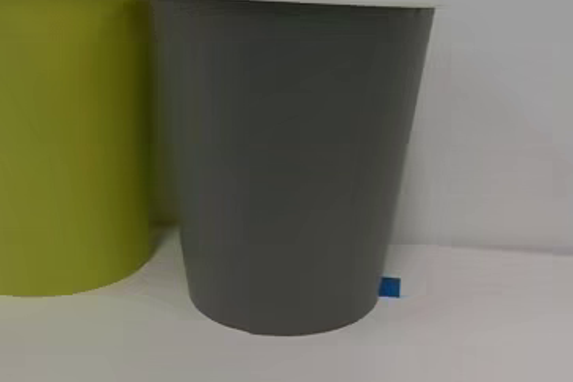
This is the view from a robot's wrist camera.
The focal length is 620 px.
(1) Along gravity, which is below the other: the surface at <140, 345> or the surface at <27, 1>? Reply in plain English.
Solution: Of the surface at <140, 345> and the surface at <27, 1>, the surface at <140, 345> is lower.
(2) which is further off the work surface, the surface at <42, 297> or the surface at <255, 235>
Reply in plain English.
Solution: Of the surface at <42, 297> and the surface at <255, 235>, the surface at <255, 235> is higher.
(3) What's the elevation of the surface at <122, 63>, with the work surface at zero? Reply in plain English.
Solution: The surface at <122, 63> is 17.8 cm above the work surface.
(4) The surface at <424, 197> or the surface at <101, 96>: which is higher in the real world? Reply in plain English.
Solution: Of the surface at <424, 197> and the surface at <101, 96>, the surface at <101, 96> is higher.
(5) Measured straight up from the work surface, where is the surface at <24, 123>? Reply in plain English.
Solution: Relative to the work surface, the height of the surface at <24, 123> is 14.0 cm.
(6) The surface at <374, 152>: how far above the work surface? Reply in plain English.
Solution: Measured up from the work surface, the surface at <374, 152> is at 13.6 cm.
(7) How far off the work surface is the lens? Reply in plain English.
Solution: The lens's height over the work surface is 23.3 cm.
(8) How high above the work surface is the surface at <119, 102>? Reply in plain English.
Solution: The surface at <119, 102> is 15.0 cm above the work surface.
